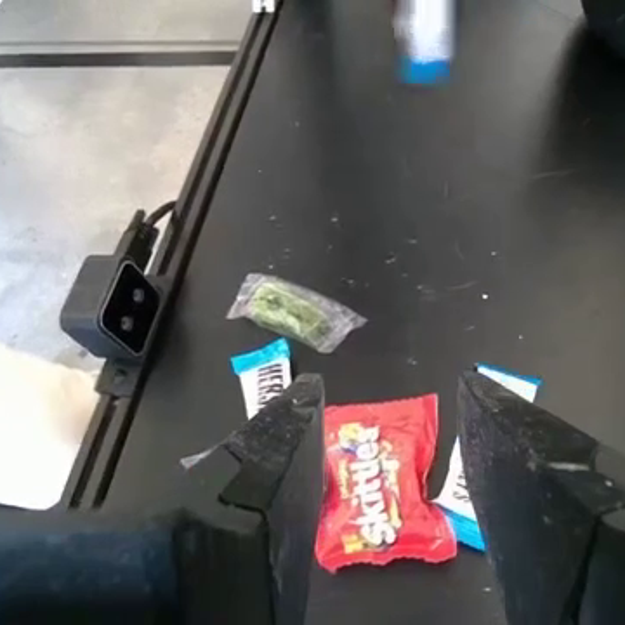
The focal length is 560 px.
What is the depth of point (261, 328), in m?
0.324
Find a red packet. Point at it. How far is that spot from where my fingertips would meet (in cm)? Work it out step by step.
Where the fingertips would meet: pixel (394, 406), depth ~ 10.9 cm
Red packet: pixel (381, 481), depth ~ 25.9 cm
Ahead = object depth - fingertip depth = 25.9 - 10.9 = 15.0 cm
Right of the fingertips ~ 0.9 cm
Down from the fingertips ~ 6.1 cm
Distance = sqrt(ahead**2 + right**2 + down**2) = sqrt(15.0**2 + 0.9**2 + 6.1**2) = 16.2 cm
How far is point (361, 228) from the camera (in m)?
0.350
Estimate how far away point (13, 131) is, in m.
1.646
